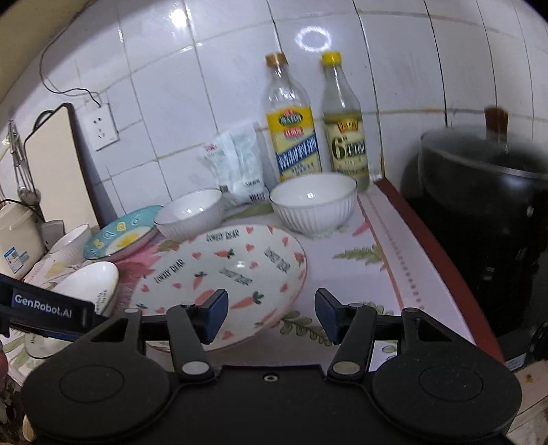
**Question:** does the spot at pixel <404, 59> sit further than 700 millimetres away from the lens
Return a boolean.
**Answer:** false

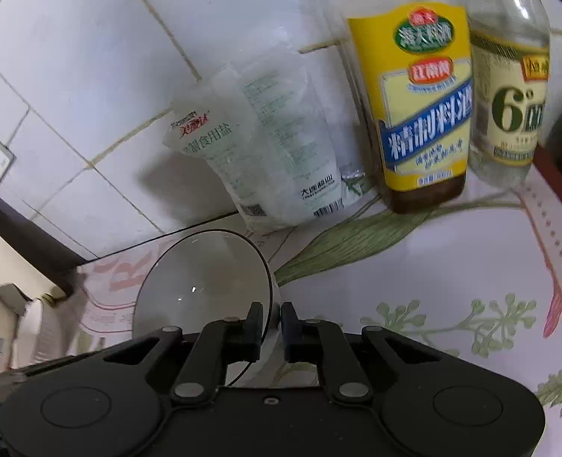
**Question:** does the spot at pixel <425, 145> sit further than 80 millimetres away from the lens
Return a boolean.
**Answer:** true

